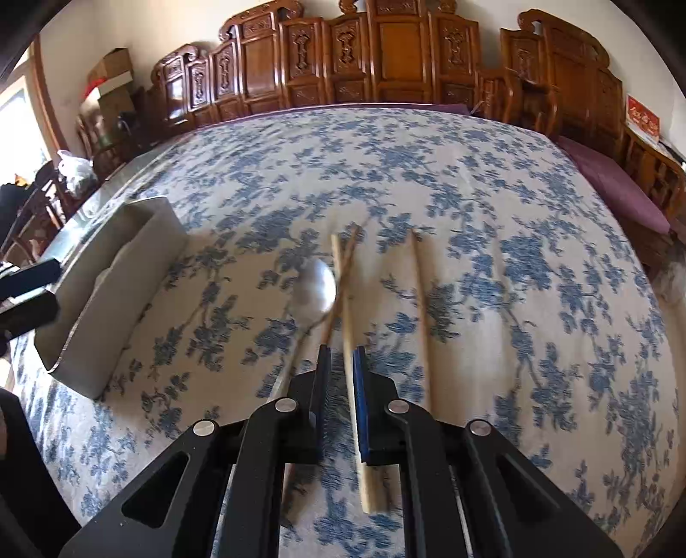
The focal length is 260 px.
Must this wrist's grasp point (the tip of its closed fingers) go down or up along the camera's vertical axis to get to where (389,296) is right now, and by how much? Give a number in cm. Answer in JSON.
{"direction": "up", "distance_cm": 3.2}

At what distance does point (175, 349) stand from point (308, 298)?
10.9cm

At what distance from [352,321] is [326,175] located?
198 mm

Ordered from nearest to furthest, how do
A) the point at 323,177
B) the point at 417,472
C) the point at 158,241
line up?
1. the point at 417,472
2. the point at 158,241
3. the point at 323,177

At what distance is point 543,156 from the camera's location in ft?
1.010

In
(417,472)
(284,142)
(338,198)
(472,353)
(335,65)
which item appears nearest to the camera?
(417,472)

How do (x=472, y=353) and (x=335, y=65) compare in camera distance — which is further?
(x=335, y=65)

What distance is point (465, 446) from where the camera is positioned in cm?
6.0

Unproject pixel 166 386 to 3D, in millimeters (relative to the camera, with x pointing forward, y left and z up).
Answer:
(146, 122, -68)

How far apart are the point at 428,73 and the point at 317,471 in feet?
4.200

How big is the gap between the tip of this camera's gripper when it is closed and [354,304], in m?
0.051

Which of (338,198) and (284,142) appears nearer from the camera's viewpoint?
(338,198)

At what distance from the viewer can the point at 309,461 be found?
0.214 feet

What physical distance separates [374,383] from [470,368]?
0.074 metres

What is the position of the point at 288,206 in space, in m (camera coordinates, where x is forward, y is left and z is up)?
(0.255, 0.054, 0.085)

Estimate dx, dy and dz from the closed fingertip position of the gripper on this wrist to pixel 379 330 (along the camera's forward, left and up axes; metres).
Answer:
(0.030, -0.022, 0.012)

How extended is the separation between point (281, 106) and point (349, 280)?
1.317m

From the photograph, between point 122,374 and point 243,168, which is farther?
point 243,168

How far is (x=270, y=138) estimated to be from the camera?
0.418 metres

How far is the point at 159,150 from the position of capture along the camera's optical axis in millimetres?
628

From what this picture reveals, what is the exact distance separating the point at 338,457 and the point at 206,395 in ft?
0.295

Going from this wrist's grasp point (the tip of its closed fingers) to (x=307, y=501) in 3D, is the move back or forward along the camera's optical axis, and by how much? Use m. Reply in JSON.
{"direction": "back", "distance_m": 0.029}

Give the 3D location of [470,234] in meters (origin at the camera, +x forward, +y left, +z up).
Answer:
(0.202, -0.110, 0.047)

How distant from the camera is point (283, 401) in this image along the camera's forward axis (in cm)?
7.8

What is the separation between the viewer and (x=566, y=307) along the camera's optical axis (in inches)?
5.75

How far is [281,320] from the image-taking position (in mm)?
171

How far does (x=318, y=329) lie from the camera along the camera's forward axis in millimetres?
164
